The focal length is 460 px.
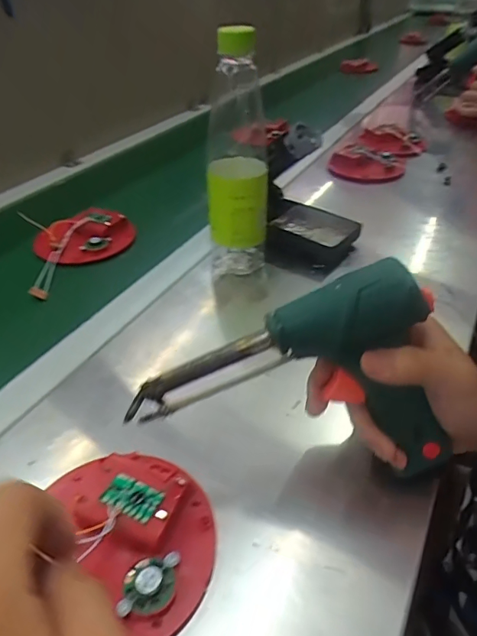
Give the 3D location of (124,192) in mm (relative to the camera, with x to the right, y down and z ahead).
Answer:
(-183, -202, 744)

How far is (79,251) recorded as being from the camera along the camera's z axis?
1.861ft

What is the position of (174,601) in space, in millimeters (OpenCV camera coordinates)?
(-35, 155, 253)

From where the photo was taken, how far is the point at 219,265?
0.537 m

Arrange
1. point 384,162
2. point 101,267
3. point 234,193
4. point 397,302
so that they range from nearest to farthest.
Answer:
point 397,302 → point 234,193 → point 101,267 → point 384,162

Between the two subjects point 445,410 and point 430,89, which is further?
point 430,89

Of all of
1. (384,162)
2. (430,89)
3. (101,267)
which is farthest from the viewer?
(430,89)

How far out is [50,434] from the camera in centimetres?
35.3

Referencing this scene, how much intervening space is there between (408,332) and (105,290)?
15.85 inches

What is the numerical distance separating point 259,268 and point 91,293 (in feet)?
0.691

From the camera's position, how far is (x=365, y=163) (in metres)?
0.760

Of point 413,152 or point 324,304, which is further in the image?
point 413,152

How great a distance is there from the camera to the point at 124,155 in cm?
70.0

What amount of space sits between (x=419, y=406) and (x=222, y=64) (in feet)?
1.138

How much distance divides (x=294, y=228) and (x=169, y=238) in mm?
267

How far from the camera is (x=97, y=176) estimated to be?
74.9 centimetres

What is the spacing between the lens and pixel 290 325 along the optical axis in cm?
27.2

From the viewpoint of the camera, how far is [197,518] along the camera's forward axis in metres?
0.289

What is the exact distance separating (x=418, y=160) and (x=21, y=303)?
2.232ft

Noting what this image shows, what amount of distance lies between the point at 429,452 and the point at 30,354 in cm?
46.9

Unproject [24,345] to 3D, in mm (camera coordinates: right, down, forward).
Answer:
(-263, 33, 568)

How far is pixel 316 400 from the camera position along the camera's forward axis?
29.6cm

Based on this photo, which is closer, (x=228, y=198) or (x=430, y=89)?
(x=228, y=198)
